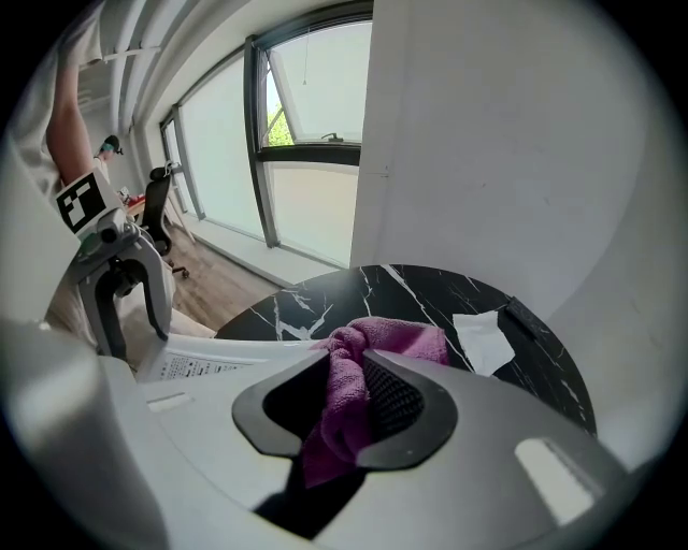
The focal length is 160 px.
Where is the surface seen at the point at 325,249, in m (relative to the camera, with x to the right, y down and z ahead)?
(-0.155, -0.171, 1.281)

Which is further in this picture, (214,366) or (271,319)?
(271,319)

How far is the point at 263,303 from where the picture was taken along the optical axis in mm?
260

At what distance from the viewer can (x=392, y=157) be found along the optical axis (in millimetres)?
438

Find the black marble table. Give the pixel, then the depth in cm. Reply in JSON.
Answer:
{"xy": [430, 283], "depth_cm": 31.4}

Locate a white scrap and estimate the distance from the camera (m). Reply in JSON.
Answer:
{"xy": [479, 337], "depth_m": 0.213}

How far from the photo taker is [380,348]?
4.13 inches

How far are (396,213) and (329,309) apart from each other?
445 mm

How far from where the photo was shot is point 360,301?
0.899 feet

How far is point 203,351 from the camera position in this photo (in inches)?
4.43

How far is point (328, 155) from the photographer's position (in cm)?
79.5

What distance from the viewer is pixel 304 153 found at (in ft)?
2.721

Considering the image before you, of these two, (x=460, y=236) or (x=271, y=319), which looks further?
(x=460, y=236)

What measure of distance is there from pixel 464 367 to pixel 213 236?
2285mm

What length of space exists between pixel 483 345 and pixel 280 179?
4.483ft

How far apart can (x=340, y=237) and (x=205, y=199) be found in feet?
6.691

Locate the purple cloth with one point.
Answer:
[392, 337]

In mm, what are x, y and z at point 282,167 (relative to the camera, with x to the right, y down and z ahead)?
(-441, -737, 990)

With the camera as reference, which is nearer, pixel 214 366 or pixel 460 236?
pixel 214 366

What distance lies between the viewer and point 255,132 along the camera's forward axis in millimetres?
809
